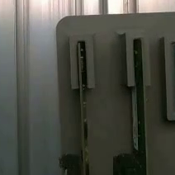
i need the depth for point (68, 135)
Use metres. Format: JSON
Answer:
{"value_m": 0.235}
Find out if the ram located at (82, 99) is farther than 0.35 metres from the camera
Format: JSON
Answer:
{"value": false}
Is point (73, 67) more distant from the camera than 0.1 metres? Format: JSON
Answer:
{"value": true}
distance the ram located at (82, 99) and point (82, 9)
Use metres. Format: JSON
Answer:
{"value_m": 0.069}
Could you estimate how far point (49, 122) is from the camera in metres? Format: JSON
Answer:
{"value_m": 0.237}
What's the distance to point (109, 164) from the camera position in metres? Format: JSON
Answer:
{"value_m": 0.236}
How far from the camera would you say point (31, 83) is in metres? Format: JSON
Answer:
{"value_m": 0.234}
